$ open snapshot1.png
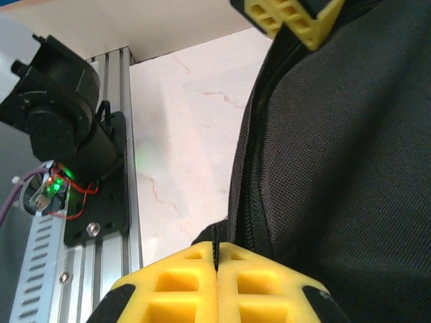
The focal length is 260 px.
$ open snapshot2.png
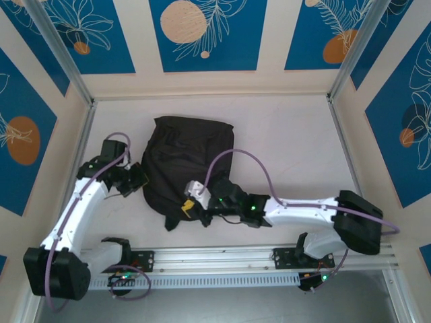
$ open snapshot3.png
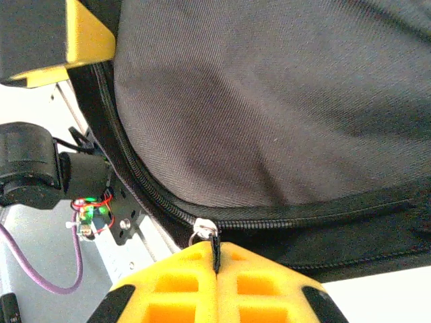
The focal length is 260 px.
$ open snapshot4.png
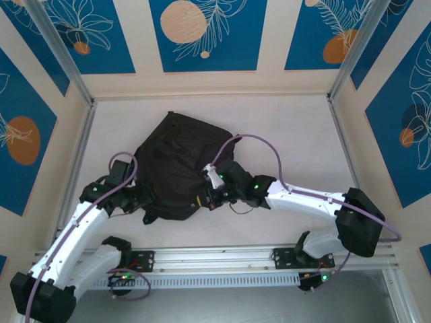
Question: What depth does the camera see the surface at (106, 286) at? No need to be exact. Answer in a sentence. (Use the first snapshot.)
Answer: The depth is 0.25 m.

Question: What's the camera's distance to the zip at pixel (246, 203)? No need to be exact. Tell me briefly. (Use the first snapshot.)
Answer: Estimated at 0.12 m.

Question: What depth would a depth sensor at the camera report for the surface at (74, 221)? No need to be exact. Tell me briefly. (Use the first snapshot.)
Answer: Roughly 0.29 m from the viewpoint.

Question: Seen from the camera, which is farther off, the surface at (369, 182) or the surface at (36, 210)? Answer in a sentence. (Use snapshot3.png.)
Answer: The surface at (36, 210) is further.

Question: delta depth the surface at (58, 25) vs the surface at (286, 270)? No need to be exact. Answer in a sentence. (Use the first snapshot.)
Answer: Depth difference is 0.41 m.

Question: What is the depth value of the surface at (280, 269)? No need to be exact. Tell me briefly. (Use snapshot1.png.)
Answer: Roughly 0.07 m from the viewpoint.

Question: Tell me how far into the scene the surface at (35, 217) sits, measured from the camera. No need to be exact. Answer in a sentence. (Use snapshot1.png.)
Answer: It's about 0.31 m away.

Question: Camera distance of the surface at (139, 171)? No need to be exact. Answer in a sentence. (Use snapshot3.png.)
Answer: That's 0.14 m.

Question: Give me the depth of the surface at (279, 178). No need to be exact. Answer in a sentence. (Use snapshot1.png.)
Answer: It's about 0.12 m away.

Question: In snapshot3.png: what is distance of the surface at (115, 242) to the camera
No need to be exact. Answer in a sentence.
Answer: It's 0.35 m away.

